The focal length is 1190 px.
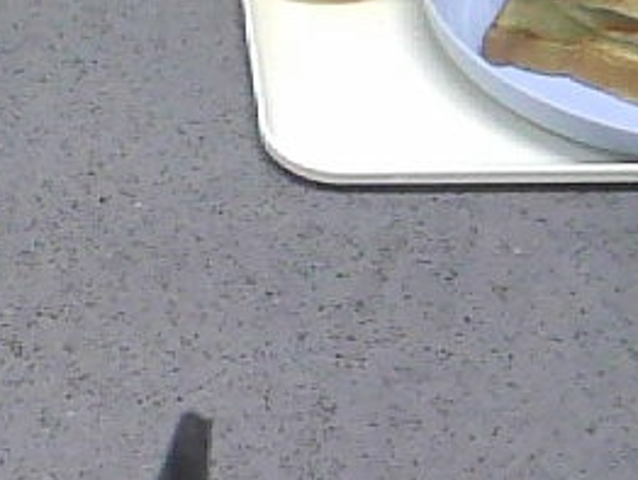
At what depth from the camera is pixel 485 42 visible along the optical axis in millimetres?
589

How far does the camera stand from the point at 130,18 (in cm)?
60.9

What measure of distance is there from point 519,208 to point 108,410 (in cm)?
21.0

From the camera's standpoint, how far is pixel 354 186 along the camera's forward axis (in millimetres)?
534

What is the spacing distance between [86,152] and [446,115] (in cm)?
16.9

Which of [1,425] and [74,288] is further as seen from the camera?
[74,288]

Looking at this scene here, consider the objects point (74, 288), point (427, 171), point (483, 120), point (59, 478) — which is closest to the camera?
point (59, 478)

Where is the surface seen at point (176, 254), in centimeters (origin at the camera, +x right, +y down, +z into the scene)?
(-5.8, 0.6, 49.0)

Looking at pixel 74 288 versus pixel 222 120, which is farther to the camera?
pixel 222 120

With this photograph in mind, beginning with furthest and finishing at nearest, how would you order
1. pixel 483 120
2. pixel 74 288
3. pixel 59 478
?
pixel 483 120
pixel 74 288
pixel 59 478

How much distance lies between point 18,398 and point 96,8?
25.7cm

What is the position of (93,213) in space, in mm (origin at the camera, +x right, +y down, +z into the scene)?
(-95, -12, 502)

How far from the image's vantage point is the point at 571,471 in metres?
0.437

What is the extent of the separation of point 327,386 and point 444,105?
0.184m

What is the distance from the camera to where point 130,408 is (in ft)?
1.410

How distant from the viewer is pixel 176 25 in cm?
60.9

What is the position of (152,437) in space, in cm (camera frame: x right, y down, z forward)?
(-5.9, 7.1, 42.2)

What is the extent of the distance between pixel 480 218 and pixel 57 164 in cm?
18.6

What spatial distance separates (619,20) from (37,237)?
28.5 cm

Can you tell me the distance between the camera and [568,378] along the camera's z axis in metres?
0.468

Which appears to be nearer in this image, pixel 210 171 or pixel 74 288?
pixel 74 288

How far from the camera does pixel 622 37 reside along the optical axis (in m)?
0.581

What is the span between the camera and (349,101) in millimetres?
574
